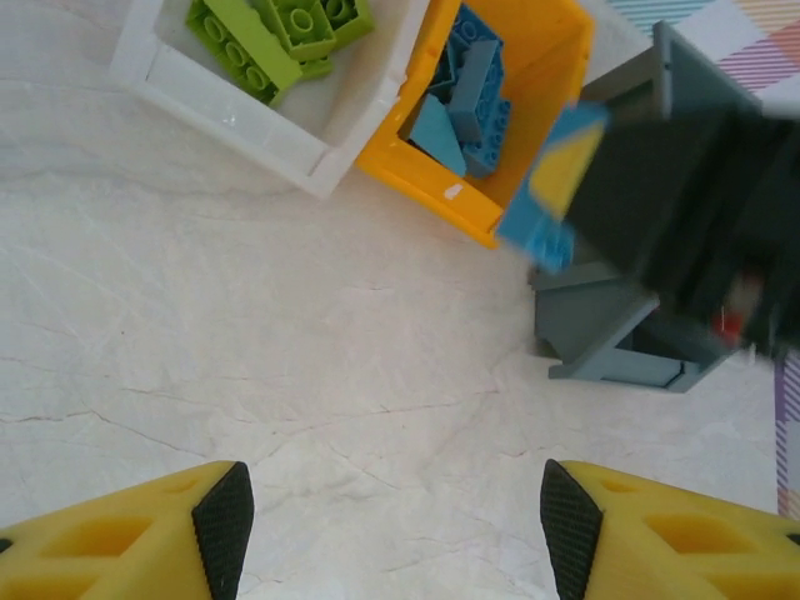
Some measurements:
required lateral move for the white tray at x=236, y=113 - Left
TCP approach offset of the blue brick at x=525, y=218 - 0.140 meters
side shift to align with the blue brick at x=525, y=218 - Right 0.057 meters
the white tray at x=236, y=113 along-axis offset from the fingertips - 0.196 meters
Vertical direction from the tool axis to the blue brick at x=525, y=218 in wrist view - Up
